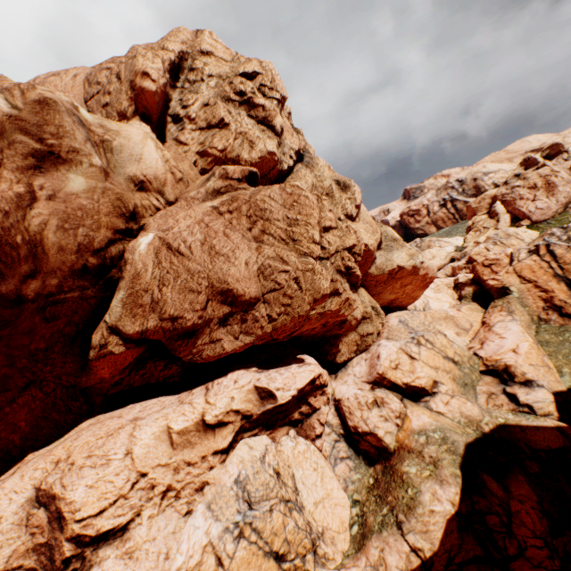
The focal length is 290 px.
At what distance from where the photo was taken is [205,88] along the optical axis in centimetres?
1850

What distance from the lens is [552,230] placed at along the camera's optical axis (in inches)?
974

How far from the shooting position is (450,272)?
35.7 metres

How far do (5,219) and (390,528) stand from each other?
19.4 m

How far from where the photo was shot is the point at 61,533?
29.3 feet

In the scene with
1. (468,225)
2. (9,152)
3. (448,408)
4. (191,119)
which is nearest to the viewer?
(9,152)

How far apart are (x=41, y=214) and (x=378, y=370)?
1803 centimetres

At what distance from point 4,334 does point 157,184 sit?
30.3 ft

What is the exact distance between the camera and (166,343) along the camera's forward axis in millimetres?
13148

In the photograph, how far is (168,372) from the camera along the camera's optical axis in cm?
1452

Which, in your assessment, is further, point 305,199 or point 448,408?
point 448,408

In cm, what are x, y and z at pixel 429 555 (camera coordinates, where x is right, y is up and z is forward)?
(610, -1143, 1209)

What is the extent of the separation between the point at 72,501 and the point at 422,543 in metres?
13.8

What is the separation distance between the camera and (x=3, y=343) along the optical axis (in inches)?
369

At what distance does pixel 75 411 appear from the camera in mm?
13547

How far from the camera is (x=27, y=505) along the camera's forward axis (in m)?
9.48

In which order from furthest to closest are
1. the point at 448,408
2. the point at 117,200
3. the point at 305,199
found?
the point at 448,408
the point at 305,199
the point at 117,200

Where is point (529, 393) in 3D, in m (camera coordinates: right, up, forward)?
(14.30, -6.35, 16.73)

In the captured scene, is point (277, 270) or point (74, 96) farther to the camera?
point (74, 96)

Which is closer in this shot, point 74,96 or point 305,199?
point 305,199

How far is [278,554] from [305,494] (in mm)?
3121

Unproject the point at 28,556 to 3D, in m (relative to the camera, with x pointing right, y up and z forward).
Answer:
(-8.11, -8.57, 9.03)

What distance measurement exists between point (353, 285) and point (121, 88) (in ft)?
58.0
